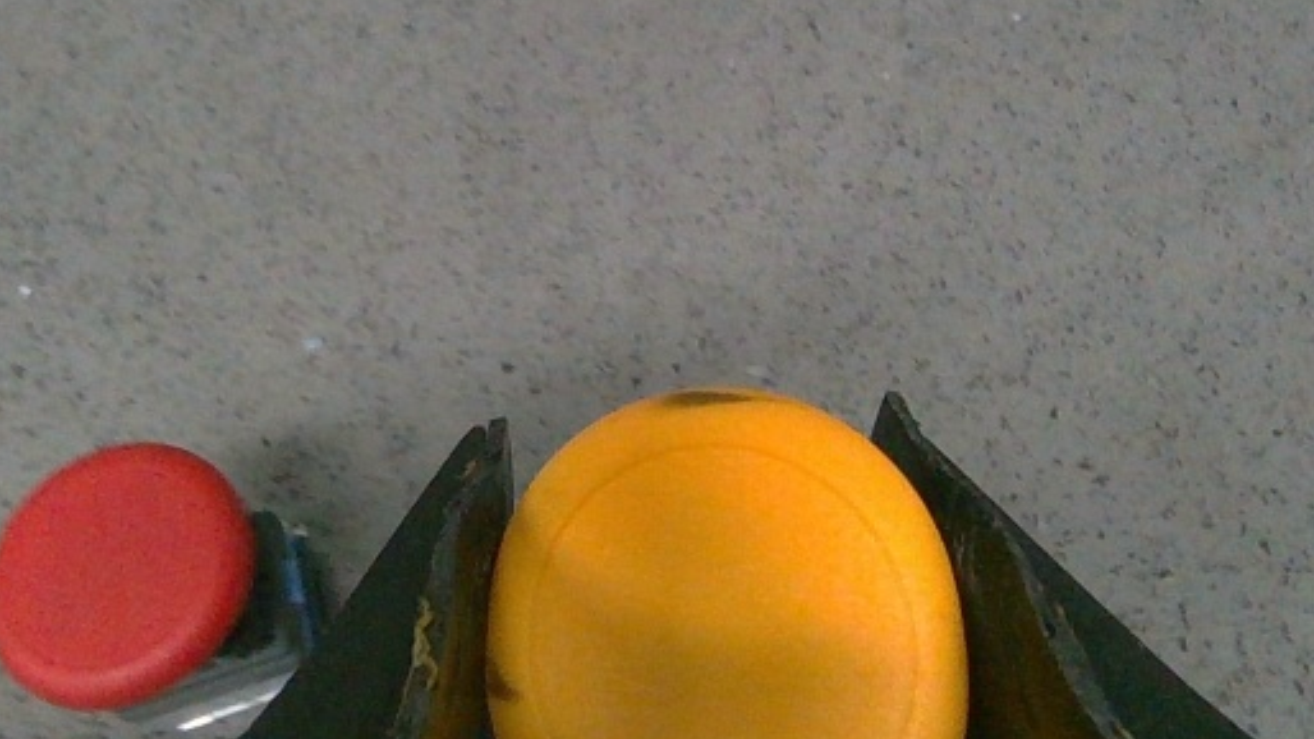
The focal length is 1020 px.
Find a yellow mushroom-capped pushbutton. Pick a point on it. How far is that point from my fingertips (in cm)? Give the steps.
Where the fingertips would meet: at (671, 444), depth ≈ 10.2 cm
Yellow mushroom-capped pushbutton: at (727, 635), depth ≈ 7.4 cm
Ahead = object depth - fingertip depth = 7.4 - 10.2 = -2.8 cm
Right of the fingertips ≈ 0.2 cm
Down from the fingertips ≈ 0.8 cm
Total distance = sqrt(ahead^2 + right^2 + down^2) = sqrt((-2.8)^2 + 0.2^2 + 0.8^2) = 2.9 cm
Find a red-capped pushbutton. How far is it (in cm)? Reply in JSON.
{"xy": [118, 579], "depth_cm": 14.5}
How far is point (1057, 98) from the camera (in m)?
0.295
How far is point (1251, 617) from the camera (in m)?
0.220
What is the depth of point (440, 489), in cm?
8.2
